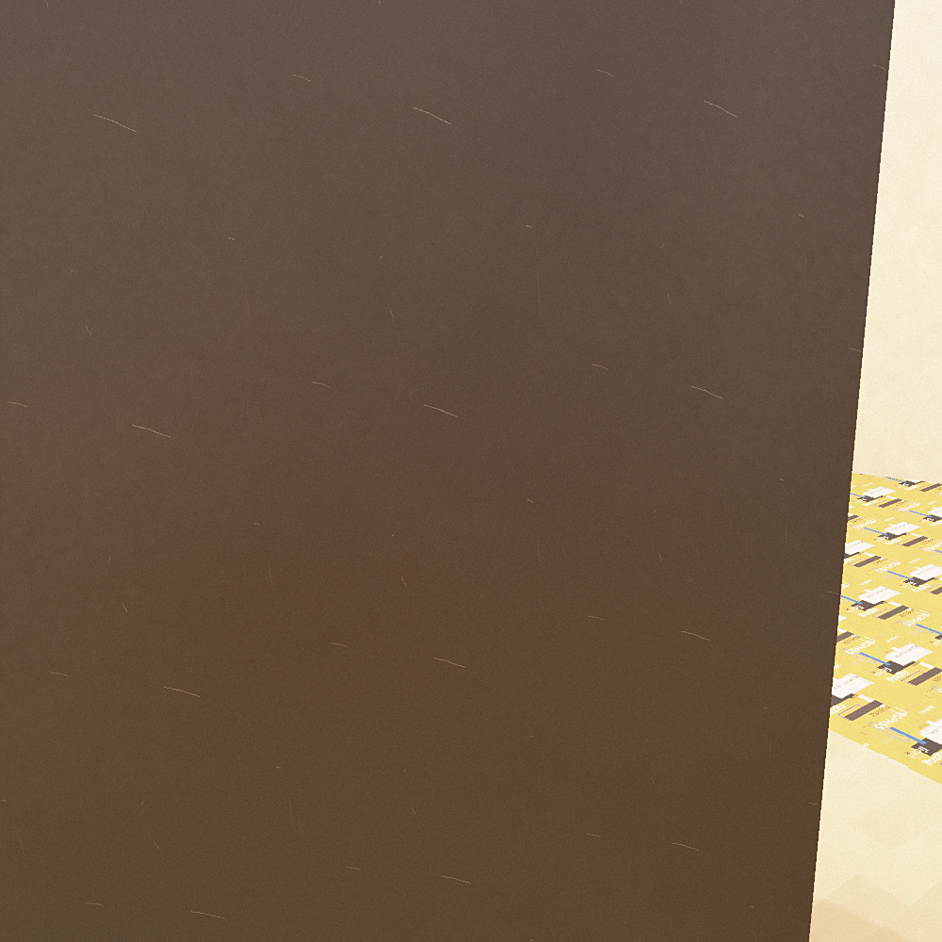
Estimate, in the real 3D scene, the distance from the spot at pixel <304, 764> to the spot at pixel <110, 932>. I need it in m. No need to be exact.
Answer:
0.08 metres
I'd like the distance from the camera to the spot at pixel <435, 387>. I need it in m. No need to be exact.
Answer:
0.30 metres
Depth difference? the spot at pixel <856, 525> vs. the spot at pixel <234, 676>. I need it in m. No need to be exact.
Answer:
2.46 metres
Along the viewing direction, how far away is the spot at pixel <110, 932>? I need it in m. No need to be exact.
Answer:
0.34 metres
What's the z-distance of the spot at pixel <304, 764> from the camera? I need it in m. No need to be exact.
Answer:
0.33 metres
Is it the spot at pixel <817, 897> or the spot at pixel <685, 640> that's farther from the camera?
Answer:
the spot at pixel <817, 897>
